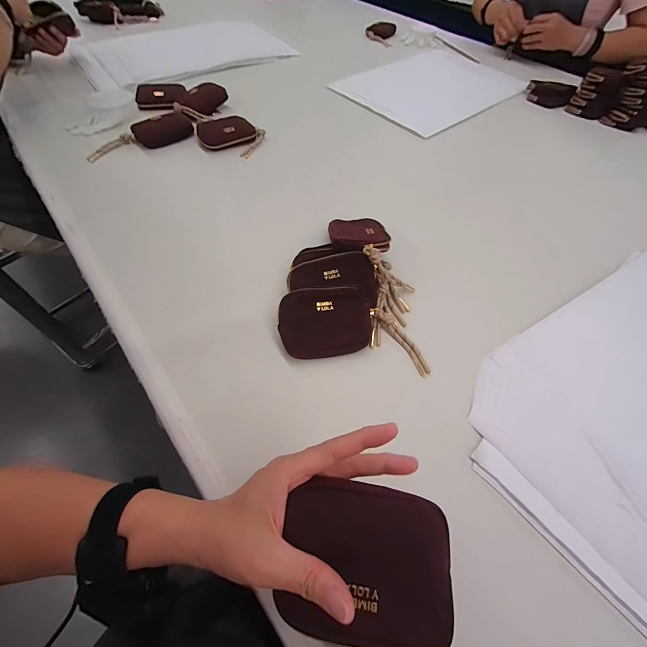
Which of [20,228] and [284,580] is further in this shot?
[20,228]

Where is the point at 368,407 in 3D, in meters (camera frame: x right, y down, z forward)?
(0.054, 0.100, 0.359)

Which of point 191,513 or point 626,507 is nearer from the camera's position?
point 191,513

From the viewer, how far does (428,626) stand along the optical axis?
0.584 feet

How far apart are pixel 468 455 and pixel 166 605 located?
303 mm

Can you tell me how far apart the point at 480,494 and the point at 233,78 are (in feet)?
3.926

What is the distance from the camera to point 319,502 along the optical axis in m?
0.209

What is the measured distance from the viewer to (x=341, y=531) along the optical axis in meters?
0.202

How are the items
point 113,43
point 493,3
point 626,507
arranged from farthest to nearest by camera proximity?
point 493,3 → point 113,43 → point 626,507

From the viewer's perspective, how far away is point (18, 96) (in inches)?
27.00

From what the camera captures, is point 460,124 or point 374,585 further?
point 460,124

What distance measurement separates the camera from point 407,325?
16.25 inches

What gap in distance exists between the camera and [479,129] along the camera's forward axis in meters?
0.748

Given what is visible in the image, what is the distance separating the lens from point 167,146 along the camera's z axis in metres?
0.634

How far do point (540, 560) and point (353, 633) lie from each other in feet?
0.721

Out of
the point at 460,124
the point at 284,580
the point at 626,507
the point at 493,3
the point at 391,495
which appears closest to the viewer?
the point at 284,580

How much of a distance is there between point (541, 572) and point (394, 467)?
21.1 cm

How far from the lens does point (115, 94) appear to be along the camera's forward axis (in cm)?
67.9

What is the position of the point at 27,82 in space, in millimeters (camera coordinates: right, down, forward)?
(-719, -586, 726)

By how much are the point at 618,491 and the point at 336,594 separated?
0.311 metres

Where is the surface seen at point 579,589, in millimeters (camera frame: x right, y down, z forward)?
(237, 247, 277)

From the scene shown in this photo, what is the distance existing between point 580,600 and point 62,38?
1.476m

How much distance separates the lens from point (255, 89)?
3.170ft
